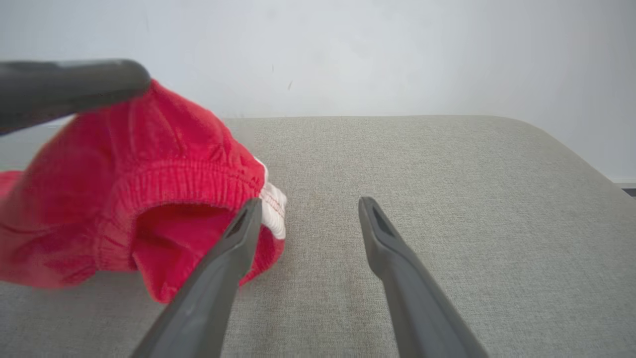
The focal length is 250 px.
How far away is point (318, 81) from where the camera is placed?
1.656ft

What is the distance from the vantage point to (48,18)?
1.399 ft

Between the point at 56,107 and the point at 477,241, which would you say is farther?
the point at 477,241

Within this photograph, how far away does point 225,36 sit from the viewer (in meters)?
0.452

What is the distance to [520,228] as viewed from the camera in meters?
0.203

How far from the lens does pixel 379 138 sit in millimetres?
320

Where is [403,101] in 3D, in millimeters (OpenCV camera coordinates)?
(192, -166, 530)

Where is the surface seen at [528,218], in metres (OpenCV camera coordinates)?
(0.191, 0.037, 0.212)

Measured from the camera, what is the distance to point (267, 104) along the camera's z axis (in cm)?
53.6

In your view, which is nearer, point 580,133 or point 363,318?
point 363,318

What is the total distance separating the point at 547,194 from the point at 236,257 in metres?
0.307

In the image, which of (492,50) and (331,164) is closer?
(331,164)

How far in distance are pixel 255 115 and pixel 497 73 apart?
520 millimetres

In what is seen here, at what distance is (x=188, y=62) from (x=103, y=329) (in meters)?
0.481

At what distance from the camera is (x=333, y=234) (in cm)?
19.9

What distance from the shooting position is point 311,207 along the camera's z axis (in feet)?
0.722

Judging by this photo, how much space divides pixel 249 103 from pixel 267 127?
21.2 cm
